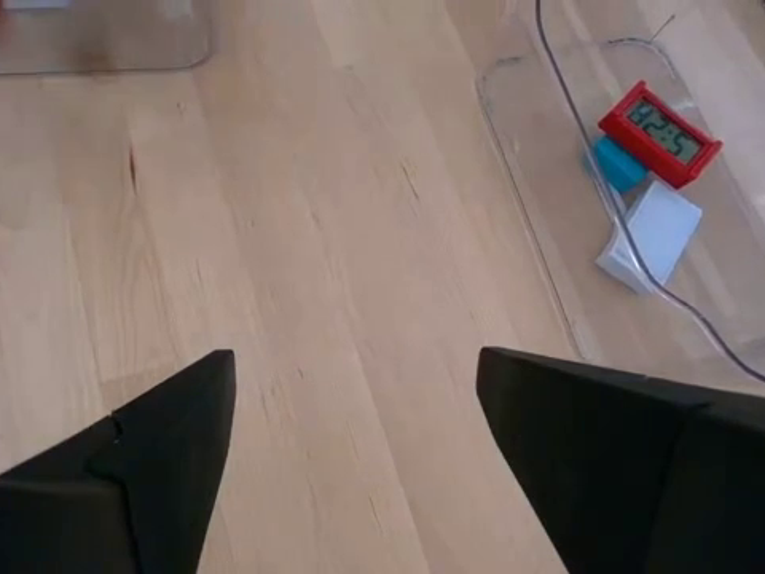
Q1. A card covers exactly one half of the image, left or right. Which half must it be if the red clock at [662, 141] is hidden?
A1. Right

Q2. In the camera view, which side of the red clock, right or left, faces toward the gripper?
A2. Left

Q3. Sweeping sideways from the photo's centre, which direction gets you to the edge without ever passing the blue block at [623, 169], left or right?
A3. Left

Q4. If you counted objects on each side of the photo's vertical midline, which side's count, right or left, would leave out the blue block at [623, 169]?
A4. Left

